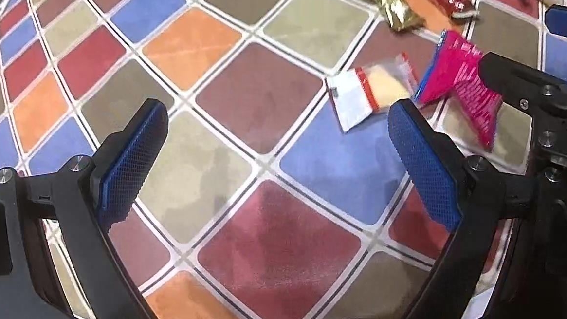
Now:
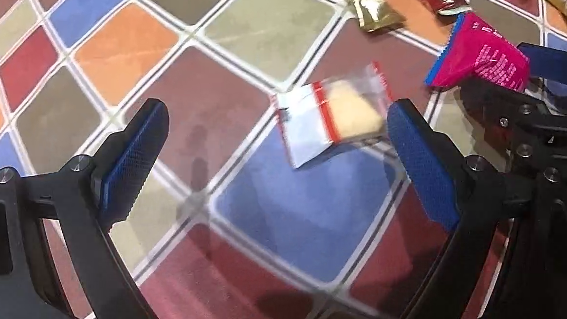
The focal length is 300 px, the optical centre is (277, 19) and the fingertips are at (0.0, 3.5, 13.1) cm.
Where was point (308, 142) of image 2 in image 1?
[353, 112]
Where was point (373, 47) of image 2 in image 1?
[401, 42]
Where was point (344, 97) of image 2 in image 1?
[380, 77]
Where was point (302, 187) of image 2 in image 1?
[349, 148]
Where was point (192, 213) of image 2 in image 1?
[260, 172]
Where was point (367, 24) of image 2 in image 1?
[395, 25]
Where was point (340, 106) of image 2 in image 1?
[377, 84]
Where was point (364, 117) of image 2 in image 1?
[396, 92]
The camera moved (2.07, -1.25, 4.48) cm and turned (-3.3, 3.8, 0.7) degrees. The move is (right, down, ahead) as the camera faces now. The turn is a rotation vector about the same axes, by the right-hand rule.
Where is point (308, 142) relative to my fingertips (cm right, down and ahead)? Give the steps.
Same point in image 1: (353, 112)
Lens distortion: small
With the camera's turn undone = (353, 112) rotated by (3.3, -3.8, -0.7) degrees = (332, 91)
Parallax in y = 91 - 142 = -51 px
Pixels from centre = 91 - 19 = 72 px
Depth = (focal length * move down - pixels from centre * move ahead) / parallax = (300 * (-1.25) - 72 * 4.48) / (-51) = (-375 - 322.56) / (-51) = -697.56 / (-51) = 13.7 cm
Right of the camera ~ 1.5 cm
Down from the camera ~ 6.0 cm
Offset = (right, down, depth) - fingertips = (1.5, 6.0, 13.7) - (0.0, 3.5, 13.1) = (1.5, 2.5, 0.6) cm
Is that point where the fingertips would close? no
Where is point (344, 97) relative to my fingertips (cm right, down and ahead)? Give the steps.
Same point in image 1: (380, 77)
Lens distortion: small
With the camera's turn undone = (380, 77) rotated by (3.3, -3.8, -0.7) degrees = (358, 57)
Parallax in y = 57 - 97 = -40 px
Pixels from centre = 57 - 19 = 38 px
Depth = (focal length * move down - pixels from centre * move ahead) / parallax = (300 * (-1.25) - 38 * 4.48) / (-40) = (-375 - 170.24) / (-40) = -545.24 / (-40) = 13.6 cm
Right of the camera ~ 3.2 cm
Down from the camera ~ 3.7 cm
Offset = (right, down, depth) - fingertips = (3.2, 3.7, 13.6) - (0.0, 3.5, 13.1) = (3.2, 0.2, 0.5) cm
Is that point where the fingertips would close? maybe
